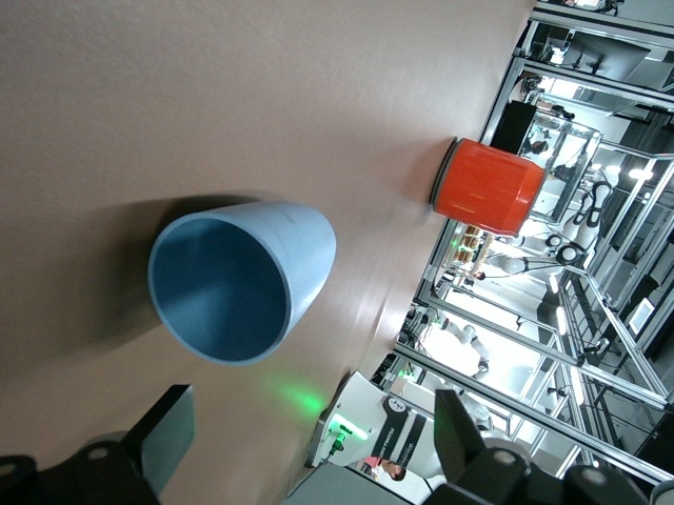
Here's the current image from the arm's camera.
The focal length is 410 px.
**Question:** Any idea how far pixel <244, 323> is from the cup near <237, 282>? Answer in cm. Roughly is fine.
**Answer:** 3

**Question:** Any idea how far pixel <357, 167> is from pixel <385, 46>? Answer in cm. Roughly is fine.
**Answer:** 11

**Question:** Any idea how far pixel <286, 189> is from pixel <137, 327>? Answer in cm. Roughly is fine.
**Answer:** 14

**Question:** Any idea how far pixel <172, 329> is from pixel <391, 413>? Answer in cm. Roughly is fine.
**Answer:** 68

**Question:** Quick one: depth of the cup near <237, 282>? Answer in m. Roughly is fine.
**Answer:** 0.26

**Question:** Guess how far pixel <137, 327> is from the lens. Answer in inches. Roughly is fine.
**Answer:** 8

